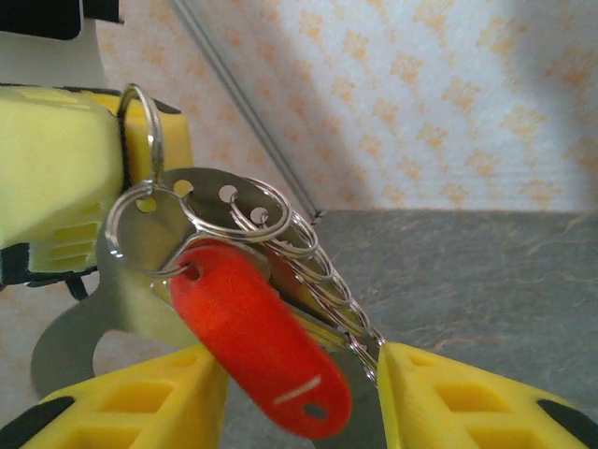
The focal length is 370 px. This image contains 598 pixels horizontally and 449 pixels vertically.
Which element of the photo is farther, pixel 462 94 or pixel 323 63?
pixel 323 63

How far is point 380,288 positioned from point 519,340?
0.774ft

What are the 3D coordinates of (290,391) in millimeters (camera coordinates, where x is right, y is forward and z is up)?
(-2, 70, -33)

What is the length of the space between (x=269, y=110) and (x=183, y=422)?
0.86m

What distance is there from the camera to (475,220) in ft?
2.13

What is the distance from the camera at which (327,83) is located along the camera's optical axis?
27.53 inches

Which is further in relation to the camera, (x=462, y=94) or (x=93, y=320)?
(x=462, y=94)

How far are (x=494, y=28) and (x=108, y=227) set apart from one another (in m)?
0.54

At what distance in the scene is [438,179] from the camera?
2.241 ft

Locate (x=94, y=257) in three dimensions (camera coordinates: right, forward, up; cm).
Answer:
(-6.5, 11.3, -1.1)

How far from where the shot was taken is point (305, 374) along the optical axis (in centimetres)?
6.9

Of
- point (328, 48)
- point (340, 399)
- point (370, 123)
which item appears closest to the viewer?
point (340, 399)

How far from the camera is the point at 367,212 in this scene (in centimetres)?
85.4

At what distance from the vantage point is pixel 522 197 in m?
0.59

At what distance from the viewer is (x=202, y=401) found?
7.3cm

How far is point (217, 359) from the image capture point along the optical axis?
0.07 meters
